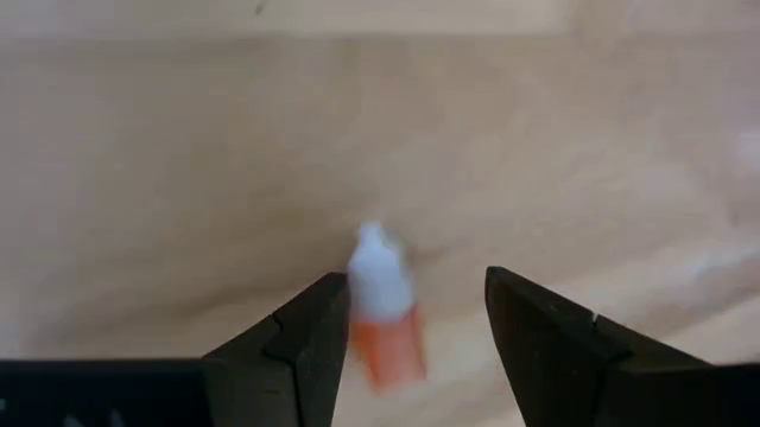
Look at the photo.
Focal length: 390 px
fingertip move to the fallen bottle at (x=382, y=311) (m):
0.010 left; 0.012 down; 0.003 forward
